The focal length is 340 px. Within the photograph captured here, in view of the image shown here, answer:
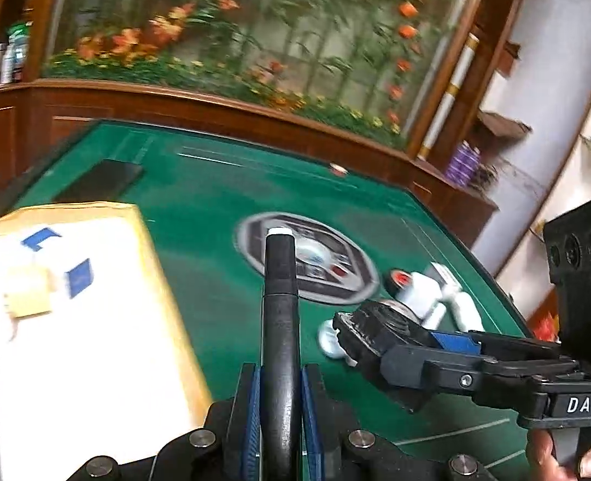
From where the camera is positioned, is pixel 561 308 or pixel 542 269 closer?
pixel 561 308

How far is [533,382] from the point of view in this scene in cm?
9.7

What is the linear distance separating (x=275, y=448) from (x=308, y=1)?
1525 mm

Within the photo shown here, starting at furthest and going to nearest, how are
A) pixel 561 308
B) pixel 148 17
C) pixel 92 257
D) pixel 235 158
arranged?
pixel 148 17 → pixel 235 158 → pixel 92 257 → pixel 561 308

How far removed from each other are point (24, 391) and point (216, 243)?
26.1cm

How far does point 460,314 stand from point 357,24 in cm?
137.6

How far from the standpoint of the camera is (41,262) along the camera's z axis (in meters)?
0.213

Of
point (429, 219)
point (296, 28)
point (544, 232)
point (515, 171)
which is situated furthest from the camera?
point (515, 171)

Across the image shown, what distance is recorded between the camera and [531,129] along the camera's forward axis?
1471mm

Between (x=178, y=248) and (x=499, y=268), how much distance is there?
150.8 cm

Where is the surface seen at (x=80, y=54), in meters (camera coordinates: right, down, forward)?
(-0.858, -0.809, 1.025)

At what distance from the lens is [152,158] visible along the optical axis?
528 millimetres

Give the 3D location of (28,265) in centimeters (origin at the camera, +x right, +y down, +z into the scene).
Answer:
(-20.5, 1.2, 20.0)

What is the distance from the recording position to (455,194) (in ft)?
5.092

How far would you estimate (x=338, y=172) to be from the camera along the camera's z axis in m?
0.782

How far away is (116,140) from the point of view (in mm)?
556

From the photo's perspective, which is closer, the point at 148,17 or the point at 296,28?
the point at 148,17

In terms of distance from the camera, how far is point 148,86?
1.159 meters

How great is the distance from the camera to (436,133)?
1657 mm

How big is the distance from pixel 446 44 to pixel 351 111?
0.626 metres

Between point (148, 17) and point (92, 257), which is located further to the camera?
point (148, 17)

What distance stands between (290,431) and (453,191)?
167.0 centimetres

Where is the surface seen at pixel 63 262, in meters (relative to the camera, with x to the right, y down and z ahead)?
(-0.184, 0.012, 0.222)
